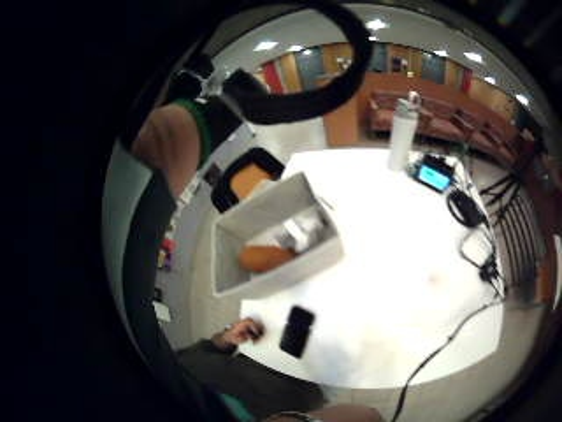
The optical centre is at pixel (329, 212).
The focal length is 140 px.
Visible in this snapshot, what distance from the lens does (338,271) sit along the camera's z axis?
0.387 meters

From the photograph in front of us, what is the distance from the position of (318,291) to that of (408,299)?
24.7 cm

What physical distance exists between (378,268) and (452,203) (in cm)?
37.8

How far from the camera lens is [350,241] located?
1.423ft

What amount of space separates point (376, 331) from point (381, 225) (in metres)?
0.314

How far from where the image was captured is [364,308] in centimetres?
31.3

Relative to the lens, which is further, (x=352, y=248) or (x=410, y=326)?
(x=352, y=248)

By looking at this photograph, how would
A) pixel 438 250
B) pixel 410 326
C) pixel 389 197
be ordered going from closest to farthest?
pixel 410 326 → pixel 438 250 → pixel 389 197

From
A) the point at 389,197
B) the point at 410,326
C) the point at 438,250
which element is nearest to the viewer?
the point at 410,326

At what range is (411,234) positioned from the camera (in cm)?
39.8

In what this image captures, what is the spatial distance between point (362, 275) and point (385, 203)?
0.262 m

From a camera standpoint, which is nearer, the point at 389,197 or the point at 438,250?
the point at 438,250

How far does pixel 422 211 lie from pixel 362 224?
219 millimetres

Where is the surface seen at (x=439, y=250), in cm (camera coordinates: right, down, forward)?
(33.8, 11.6, 34.6)

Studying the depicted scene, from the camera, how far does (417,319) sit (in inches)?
10.15

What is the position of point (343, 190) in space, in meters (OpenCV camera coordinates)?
(0.054, -0.086, 0.560)

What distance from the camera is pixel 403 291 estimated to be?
31.5 centimetres

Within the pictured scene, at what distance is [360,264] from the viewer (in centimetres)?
38.6

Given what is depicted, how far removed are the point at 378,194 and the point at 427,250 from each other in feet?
0.873

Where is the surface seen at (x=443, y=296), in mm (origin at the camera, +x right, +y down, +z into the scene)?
(318, 233, 270)

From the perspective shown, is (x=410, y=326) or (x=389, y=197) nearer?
(x=410, y=326)

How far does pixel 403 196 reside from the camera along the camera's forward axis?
486 mm

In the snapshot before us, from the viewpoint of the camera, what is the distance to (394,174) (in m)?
0.554
